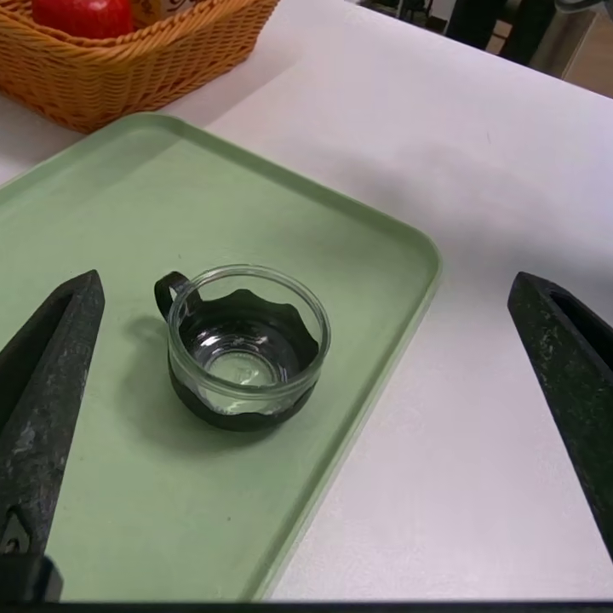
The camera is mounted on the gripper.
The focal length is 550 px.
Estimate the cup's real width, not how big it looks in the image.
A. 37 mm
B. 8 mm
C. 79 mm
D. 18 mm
C

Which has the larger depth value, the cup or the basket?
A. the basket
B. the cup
A

